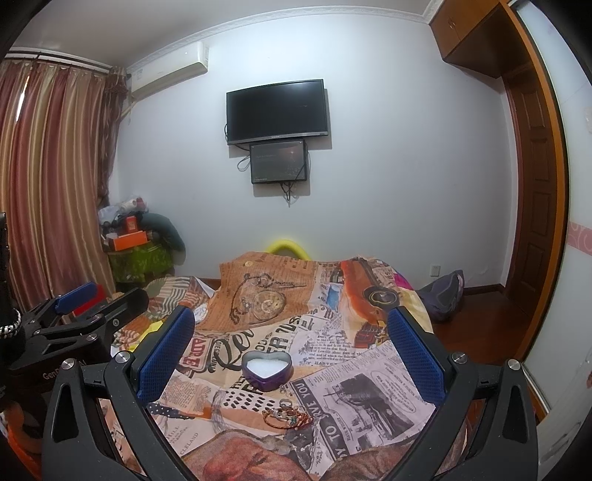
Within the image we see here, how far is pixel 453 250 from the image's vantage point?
151.8cm

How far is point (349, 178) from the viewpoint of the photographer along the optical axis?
1532 mm

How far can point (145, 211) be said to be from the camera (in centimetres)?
165.4

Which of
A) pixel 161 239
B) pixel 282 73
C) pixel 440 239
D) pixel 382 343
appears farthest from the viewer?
pixel 161 239

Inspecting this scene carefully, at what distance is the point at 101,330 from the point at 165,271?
2022 millimetres

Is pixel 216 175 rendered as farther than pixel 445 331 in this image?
Yes

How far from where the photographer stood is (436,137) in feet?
4.33

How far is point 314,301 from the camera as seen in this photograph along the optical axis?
29.94 inches

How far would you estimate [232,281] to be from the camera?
892 millimetres

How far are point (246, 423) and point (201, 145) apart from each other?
185.1cm

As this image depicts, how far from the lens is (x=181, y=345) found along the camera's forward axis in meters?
0.09

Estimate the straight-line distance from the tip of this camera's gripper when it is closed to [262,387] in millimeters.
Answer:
322

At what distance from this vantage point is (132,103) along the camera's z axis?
1614mm

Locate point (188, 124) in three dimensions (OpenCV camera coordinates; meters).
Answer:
(-0.843, -1.008, 1.603)

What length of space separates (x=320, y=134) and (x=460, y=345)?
5.624ft

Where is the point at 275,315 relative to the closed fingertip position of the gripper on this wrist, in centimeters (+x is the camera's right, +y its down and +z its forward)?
(-4.8, 20.9, 64.0)

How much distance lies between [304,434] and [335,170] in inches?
60.97

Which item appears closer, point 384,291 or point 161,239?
point 384,291

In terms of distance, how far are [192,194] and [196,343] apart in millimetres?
1519

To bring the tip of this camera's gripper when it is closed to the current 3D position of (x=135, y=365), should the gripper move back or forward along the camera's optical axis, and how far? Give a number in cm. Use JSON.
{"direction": "back", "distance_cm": 6.6}

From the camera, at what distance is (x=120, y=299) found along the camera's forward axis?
0.389 feet

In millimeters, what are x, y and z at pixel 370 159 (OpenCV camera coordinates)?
(578, -603, 1468)

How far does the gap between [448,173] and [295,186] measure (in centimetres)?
120.9

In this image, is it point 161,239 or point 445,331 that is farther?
point 161,239

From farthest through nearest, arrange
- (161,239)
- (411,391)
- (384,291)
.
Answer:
(161,239) > (384,291) > (411,391)

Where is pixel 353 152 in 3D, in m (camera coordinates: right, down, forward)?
(0.455, -0.648, 1.477)

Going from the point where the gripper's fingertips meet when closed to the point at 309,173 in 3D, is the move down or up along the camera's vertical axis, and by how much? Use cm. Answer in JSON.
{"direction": "up", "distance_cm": 54.2}
